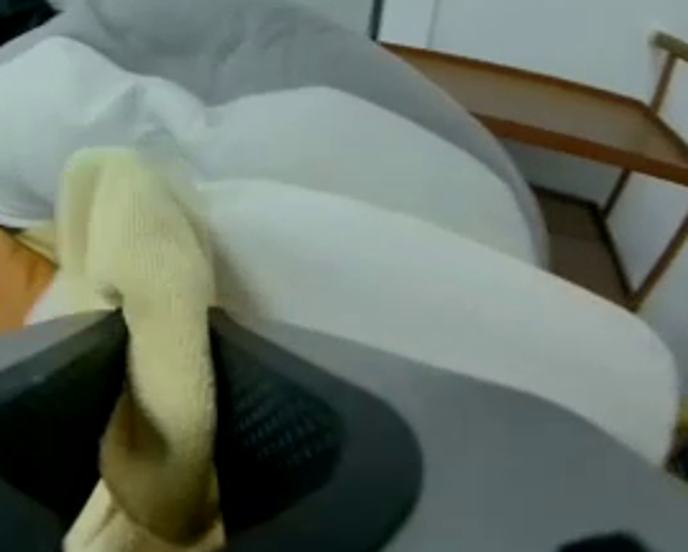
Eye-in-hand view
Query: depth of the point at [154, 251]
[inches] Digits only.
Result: 3.6
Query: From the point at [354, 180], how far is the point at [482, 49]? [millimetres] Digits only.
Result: 655
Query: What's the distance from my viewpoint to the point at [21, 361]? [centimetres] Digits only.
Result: 6.2
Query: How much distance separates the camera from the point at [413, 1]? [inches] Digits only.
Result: 24.7
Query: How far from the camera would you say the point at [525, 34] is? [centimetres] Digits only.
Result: 65.8
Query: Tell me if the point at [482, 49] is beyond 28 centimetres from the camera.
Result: Yes.
